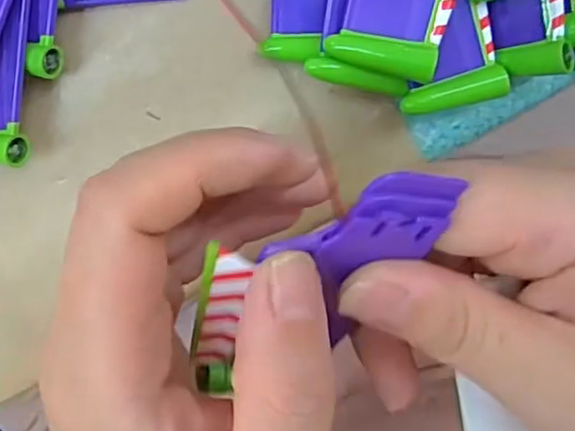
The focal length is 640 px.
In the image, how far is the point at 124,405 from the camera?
0.136m

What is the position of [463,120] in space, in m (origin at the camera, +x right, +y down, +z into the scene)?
(0.068, -0.038, 0.250)

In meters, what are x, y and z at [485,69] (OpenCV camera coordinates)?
(0.070, -0.052, 0.224)

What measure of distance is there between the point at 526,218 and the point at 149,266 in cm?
8.2

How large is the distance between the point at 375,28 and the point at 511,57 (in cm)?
5.2

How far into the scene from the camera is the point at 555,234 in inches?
5.69

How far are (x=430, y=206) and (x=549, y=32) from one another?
115 mm

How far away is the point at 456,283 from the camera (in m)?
0.153

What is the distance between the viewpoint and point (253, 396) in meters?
0.136

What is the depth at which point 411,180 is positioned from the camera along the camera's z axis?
13.5cm

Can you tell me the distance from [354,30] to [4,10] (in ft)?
0.402

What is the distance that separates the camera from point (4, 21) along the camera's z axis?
0.210 meters

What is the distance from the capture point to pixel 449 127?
0.251 meters

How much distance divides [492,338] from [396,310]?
2.2 centimetres

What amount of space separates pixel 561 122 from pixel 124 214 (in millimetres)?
319

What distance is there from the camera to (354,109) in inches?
9.62

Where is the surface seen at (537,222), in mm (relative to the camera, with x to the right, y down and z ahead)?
(54, 0, 145)

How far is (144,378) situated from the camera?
0.137m
